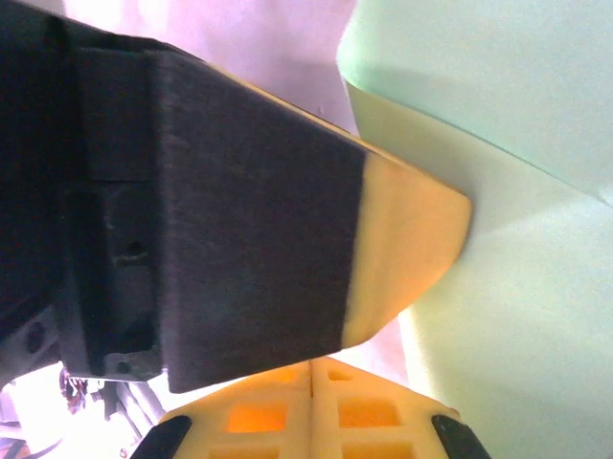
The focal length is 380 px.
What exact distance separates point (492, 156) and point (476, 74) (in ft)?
0.060

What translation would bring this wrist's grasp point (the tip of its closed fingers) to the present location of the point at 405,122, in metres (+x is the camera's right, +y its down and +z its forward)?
(0.024, -0.063, 0.001)

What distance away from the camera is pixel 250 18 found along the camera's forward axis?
4.86 inches

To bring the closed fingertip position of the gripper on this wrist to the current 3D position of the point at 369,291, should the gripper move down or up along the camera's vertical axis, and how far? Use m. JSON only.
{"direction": "up", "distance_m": 0.025}

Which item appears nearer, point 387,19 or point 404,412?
point 404,412

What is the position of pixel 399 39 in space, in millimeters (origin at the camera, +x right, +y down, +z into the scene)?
(23, -47, 91)

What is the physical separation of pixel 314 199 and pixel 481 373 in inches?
2.68

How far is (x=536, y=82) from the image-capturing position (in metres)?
0.074

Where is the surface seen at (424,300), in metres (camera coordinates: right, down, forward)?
(0.031, 0.018, 0.100)

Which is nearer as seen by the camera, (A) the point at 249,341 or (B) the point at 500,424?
(A) the point at 249,341

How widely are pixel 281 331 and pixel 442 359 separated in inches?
2.19

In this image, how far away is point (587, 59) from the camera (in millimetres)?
68

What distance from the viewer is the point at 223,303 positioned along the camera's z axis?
0.063m

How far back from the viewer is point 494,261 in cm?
8.6

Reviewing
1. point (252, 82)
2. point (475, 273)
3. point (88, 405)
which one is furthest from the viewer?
point (88, 405)

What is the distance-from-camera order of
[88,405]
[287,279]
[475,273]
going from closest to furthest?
[287,279] → [475,273] → [88,405]

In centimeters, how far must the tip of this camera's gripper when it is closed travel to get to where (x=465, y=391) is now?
4.1

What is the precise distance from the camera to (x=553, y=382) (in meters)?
0.082

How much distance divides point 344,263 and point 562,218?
48mm

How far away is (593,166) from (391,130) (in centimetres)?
4.4

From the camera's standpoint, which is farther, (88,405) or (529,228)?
(88,405)

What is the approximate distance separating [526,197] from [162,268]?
73 mm

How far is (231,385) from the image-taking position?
2.92 inches

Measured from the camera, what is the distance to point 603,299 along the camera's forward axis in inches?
2.88

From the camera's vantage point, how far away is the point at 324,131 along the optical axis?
5.5cm

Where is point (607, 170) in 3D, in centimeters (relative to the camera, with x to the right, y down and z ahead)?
(5.6, -1.2, 6.9)

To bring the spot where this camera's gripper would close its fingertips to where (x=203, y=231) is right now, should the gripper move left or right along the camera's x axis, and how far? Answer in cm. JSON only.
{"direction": "left", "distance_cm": 1.6}
